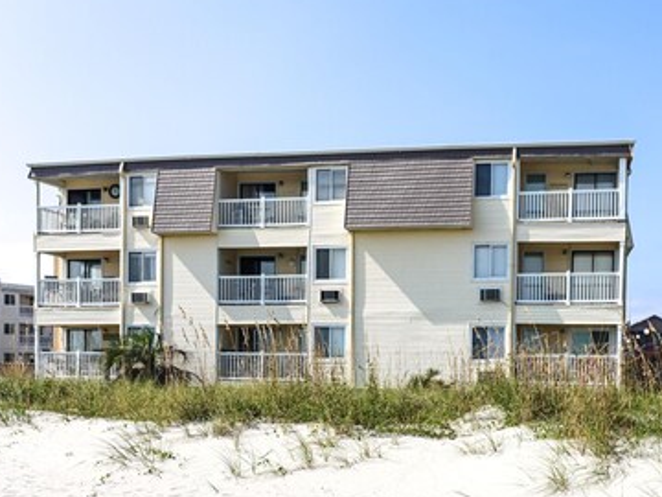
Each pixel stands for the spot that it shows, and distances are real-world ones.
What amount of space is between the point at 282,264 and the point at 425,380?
17.4m

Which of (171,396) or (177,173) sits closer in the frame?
(171,396)

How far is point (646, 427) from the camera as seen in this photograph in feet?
31.5

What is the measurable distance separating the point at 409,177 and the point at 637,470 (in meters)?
20.8

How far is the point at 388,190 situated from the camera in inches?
1131

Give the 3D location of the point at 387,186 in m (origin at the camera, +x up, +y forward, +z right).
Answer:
(2.35, 28.76, 2.12)

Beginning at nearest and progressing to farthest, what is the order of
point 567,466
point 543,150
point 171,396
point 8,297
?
point 567,466 < point 171,396 < point 543,150 < point 8,297

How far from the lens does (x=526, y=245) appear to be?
29.2 metres

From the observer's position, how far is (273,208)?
3035cm

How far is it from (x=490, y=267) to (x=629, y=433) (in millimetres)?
19248

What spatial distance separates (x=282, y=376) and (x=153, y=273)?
61.8 ft

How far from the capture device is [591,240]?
2783 centimetres

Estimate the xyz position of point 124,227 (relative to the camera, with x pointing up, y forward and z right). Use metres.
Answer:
(0.89, 31.14, -8.69)

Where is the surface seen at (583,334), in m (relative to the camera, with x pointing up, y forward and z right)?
(-3.16, 28.28, 9.33)

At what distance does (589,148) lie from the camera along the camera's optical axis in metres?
27.7

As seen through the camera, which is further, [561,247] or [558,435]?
[561,247]

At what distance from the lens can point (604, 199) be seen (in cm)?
2792

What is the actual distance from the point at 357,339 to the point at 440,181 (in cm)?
680

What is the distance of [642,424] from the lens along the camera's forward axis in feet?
31.7

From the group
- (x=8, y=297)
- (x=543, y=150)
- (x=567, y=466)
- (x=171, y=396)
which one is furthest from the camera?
(x=8, y=297)

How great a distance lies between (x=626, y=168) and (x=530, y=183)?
3.52 metres

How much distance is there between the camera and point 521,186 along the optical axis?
96.8ft

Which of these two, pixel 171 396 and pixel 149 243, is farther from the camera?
pixel 149 243
